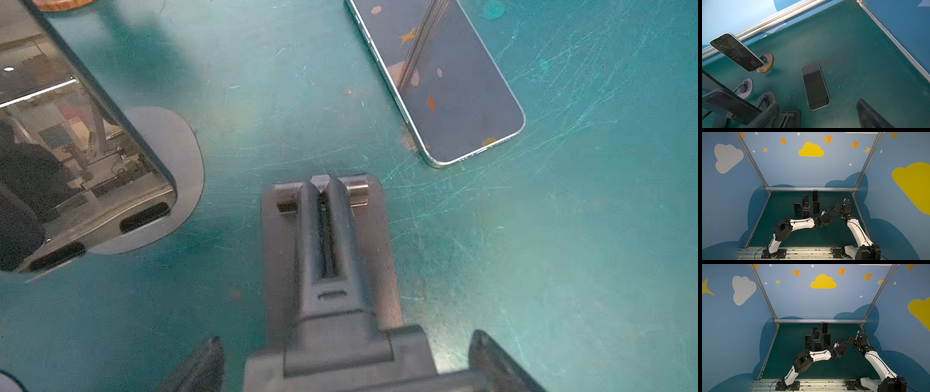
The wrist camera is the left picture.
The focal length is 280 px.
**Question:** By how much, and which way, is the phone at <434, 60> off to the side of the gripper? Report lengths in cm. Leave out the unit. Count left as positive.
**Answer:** -6.5

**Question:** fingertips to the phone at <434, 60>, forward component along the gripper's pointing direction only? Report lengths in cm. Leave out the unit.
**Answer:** 14.8

